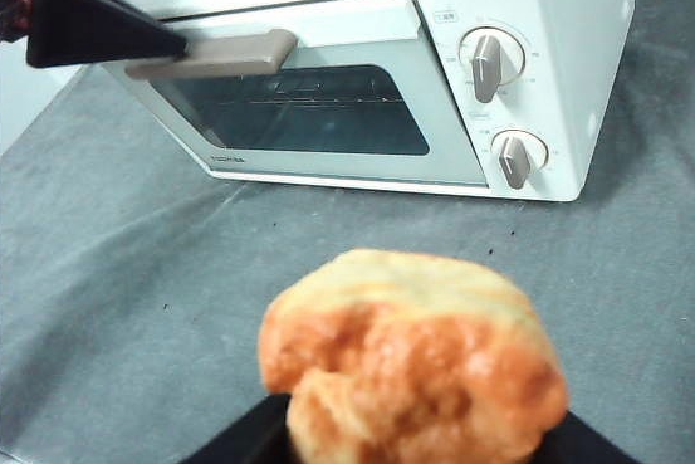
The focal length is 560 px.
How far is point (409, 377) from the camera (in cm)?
8.1
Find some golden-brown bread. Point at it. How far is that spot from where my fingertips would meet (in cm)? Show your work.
Where the fingertips would meet: pixel (409, 388), depth ≈ 12.3 cm
Golden-brown bread: pixel (407, 331), depth ≈ 8.3 cm
Forward = object depth − fingertip depth = 8.3 − 12.3 = -4.0 cm
Right of the fingertips ≈ -0.1 cm
Down from the fingertips ≈ -1.8 cm
Distance = √(forward² + right² + down²) = √((-4.0)² + (-0.1)² + (-1.8)²) = 4.4 cm
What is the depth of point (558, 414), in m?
0.09
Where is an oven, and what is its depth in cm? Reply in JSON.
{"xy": [558, 28], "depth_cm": 29.9}
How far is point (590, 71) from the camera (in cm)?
36.6
